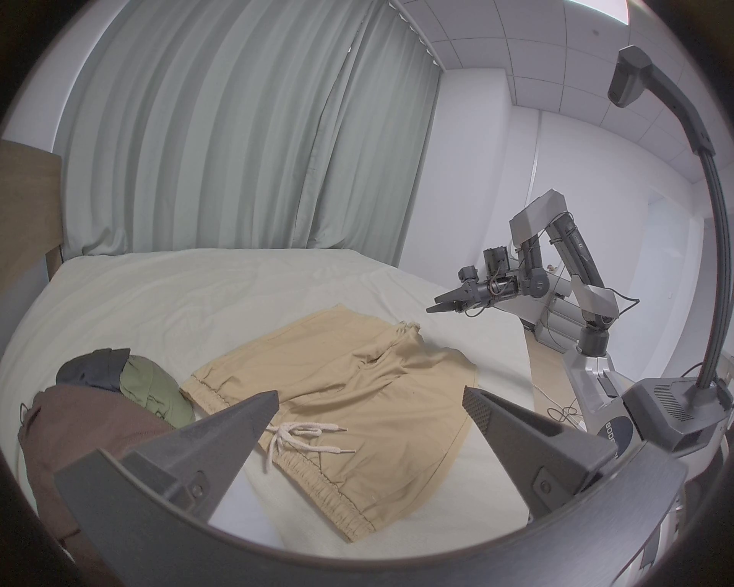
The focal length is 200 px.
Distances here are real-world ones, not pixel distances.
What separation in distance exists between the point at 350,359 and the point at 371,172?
172.5cm

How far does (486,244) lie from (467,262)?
1.774 feet

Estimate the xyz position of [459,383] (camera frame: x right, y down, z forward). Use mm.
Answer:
(206, 198, 393)

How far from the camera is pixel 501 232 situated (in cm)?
215.7

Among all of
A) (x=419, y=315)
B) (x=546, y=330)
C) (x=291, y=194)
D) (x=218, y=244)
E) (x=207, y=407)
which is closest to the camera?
(x=207, y=407)

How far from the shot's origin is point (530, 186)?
73.00 inches

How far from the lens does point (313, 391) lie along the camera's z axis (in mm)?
255

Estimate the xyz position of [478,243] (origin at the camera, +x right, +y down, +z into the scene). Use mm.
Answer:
(1297, -592, 2085)

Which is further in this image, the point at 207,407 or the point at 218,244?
the point at 218,244

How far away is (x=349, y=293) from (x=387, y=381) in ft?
1.512

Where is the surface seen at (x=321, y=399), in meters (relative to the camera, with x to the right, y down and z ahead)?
(-0.063, 0.148, 0.256)

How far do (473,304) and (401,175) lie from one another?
1956 millimetres

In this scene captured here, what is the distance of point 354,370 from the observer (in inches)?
12.77

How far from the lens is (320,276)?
0.863 meters

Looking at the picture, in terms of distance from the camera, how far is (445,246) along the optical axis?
2.098m

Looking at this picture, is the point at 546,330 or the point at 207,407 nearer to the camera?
the point at 207,407

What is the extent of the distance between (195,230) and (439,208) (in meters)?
2.197

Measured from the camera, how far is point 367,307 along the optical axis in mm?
672

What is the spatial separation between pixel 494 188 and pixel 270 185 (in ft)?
7.710

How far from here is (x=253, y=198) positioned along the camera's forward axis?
987 millimetres

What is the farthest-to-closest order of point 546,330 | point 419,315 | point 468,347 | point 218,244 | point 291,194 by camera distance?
point 546,330 → point 291,194 → point 218,244 → point 419,315 → point 468,347

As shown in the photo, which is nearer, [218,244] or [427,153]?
[218,244]

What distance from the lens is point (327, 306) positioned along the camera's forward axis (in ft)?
1.991
